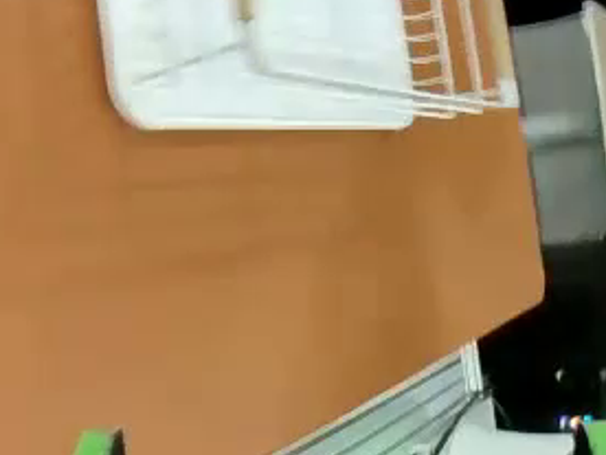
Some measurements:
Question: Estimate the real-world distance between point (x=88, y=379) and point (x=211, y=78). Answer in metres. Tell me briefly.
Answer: The distance separating point (x=88, y=379) and point (x=211, y=78) is roughly 0.255 m.

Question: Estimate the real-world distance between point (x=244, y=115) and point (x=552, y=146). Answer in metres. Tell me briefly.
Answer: The distance separating point (x=244, y=115) and point (x=552, y=146) is roughly 1.687 m.

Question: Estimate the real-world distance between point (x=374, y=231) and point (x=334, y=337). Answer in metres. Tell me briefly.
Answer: The distance separating point (x=374, y=231) and point (x=334, y=337) is roughly 0.128 m.

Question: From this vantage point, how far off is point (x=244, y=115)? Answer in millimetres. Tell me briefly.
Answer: The depth of point (x=244, y=115) is 639 mm.

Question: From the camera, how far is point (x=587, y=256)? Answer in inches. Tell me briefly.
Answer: In this image, the depth of point (x=587, y=256) is roughly 82.8 in.

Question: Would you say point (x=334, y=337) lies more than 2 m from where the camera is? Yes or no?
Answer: No.

